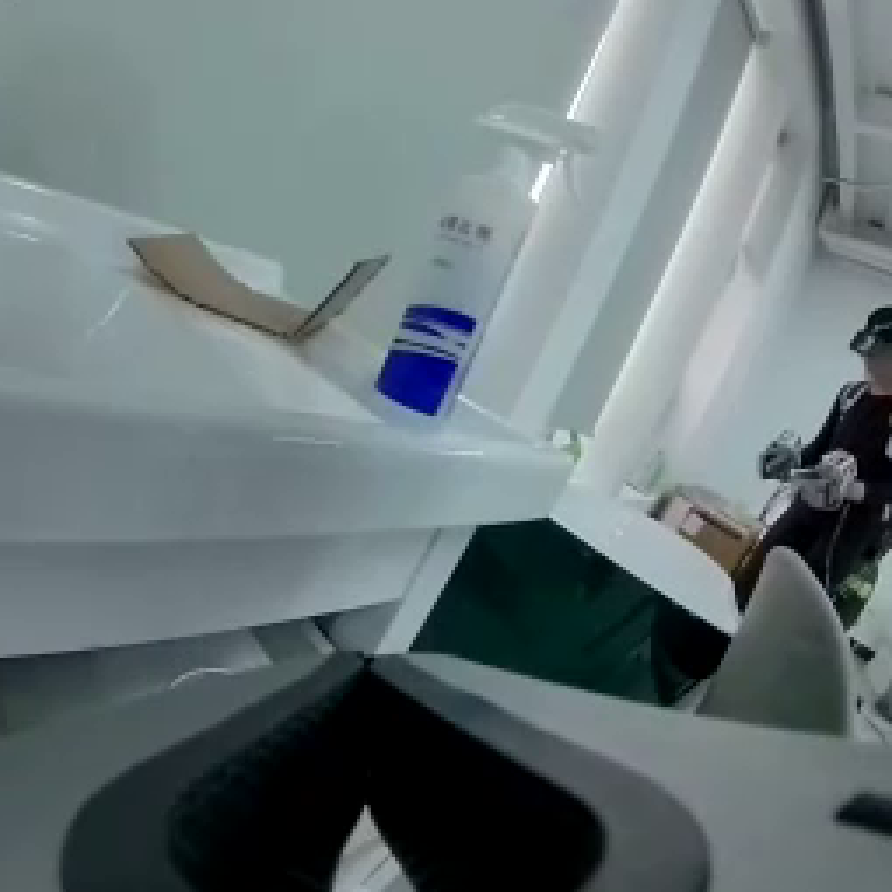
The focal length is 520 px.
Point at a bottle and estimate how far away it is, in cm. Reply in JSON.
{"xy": [484, 222], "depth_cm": 34.7}
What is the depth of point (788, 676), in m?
0.39
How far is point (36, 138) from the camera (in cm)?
63.9
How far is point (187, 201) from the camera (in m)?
0.83
